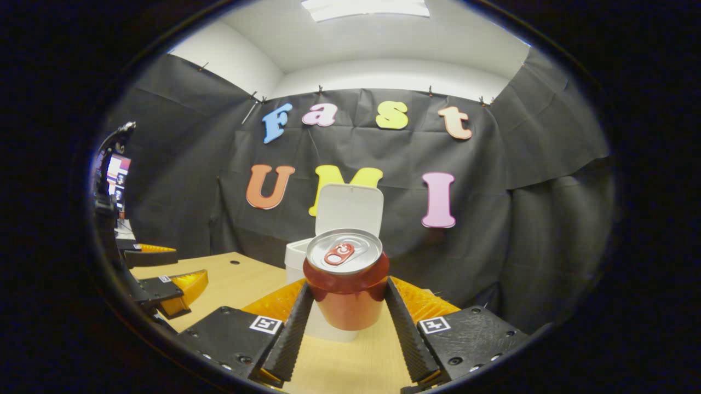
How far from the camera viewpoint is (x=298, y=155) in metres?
0.954

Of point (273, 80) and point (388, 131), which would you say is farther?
point (273, 80)

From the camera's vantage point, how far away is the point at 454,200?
2.427 feet

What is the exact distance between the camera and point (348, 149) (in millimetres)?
920

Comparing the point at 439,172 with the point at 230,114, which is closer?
the point at 439,172

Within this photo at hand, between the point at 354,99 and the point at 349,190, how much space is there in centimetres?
88.9

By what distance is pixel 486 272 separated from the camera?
0.641 metres

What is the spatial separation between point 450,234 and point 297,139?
41.05 inches

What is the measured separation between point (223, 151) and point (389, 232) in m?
1.210

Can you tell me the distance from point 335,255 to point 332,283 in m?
0.023

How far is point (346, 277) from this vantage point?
0.102 metres

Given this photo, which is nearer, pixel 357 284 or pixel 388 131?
pixel 357 284

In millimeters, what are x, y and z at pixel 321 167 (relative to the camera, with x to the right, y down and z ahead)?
(-168, -219, 914)

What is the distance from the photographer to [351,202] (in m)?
0.502

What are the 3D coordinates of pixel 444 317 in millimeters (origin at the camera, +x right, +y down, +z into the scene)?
(47, 66, 62)

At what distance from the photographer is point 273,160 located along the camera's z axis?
969mm

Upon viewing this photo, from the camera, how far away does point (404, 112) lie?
0.893 meters

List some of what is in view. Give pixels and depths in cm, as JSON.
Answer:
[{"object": "bin", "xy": [298, 258], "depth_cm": 32.3}, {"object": "red pop can", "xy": [345, 278], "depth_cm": 10.1}]
